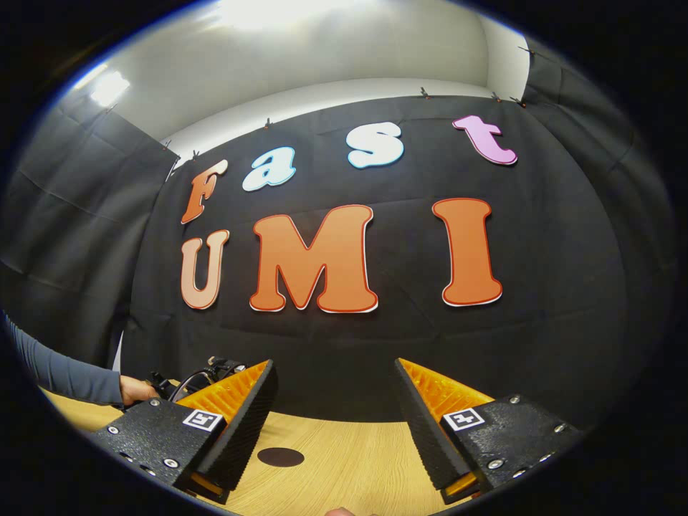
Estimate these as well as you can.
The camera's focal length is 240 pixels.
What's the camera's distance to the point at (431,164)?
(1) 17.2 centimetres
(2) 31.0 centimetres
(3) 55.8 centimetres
(3) 55.8 centimetres
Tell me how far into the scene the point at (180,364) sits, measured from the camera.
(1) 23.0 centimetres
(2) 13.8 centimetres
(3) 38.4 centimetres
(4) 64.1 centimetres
(4) 64.1 centimetres
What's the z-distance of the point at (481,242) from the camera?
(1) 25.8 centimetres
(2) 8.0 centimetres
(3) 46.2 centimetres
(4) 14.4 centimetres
(3) 46.2 centimetres
